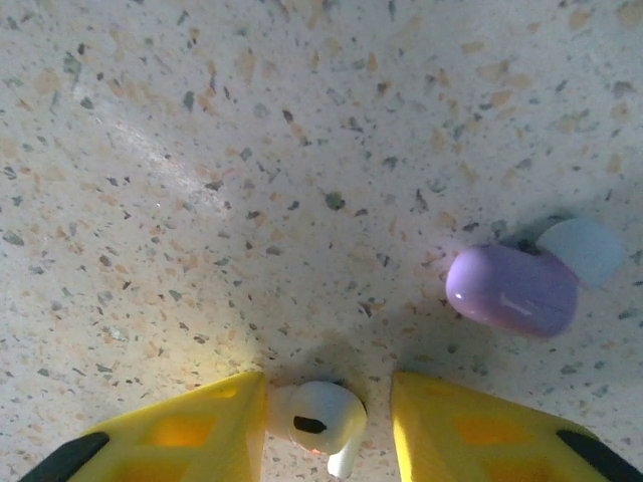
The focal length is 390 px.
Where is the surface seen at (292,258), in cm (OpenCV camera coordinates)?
(-0.6, 0.3, 7.9)

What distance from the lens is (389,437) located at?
9.9 cm

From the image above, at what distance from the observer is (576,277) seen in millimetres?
65

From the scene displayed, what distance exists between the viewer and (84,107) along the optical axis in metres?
0.070

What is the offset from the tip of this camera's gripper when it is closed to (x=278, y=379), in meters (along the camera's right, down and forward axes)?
(-0.012, -0.002, 0.001)

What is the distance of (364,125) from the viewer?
0.217 ft

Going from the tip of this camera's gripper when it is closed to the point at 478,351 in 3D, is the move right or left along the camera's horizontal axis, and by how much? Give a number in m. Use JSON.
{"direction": "right", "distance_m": 0.032}

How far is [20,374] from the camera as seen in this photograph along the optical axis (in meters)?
0.104

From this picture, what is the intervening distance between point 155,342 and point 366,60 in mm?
77

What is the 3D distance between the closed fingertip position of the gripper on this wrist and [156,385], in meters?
0.044

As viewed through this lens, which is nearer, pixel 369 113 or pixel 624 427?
pixel 369 113

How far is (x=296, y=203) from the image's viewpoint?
7.4 cm

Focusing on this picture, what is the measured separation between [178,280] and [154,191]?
2.0 cm

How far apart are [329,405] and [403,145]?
0.186ft

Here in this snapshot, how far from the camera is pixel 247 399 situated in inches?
2.98

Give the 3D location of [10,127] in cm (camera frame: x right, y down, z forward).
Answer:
(-5.9, -2.2, 7.3)

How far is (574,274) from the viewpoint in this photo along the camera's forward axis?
2.56 inches

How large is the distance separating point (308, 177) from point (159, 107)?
0.029 m

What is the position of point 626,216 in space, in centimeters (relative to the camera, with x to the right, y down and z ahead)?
(5.3, -0.5, 6.8)

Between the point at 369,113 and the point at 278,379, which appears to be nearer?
the point at 369,113

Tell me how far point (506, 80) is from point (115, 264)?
0.083 meters

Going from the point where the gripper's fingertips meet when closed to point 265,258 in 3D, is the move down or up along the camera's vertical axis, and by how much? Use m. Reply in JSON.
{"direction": "up", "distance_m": 0.032}

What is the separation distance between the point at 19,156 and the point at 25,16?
0.083 ft

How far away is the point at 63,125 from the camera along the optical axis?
72 millimetres

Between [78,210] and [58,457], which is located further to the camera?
[78,210]
